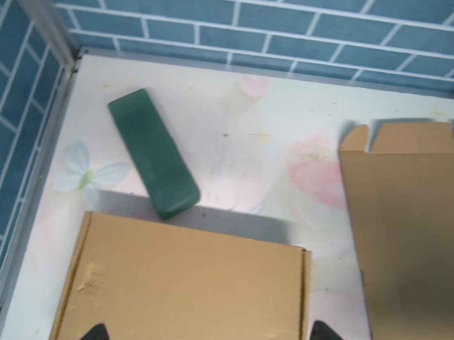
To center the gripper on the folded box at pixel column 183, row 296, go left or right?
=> Left, as far as I can tell.
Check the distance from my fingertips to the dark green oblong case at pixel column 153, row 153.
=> approx 0.283 m
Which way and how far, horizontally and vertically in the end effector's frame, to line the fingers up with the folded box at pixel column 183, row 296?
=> It's 0.025 m to the left and 0.122 m down.
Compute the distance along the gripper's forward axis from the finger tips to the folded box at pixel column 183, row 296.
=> Approx. 0.128 m.
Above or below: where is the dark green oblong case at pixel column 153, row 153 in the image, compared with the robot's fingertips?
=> The dark green oblong case at pixel column 153, row 153 appears above the robot's fingertips in the image.
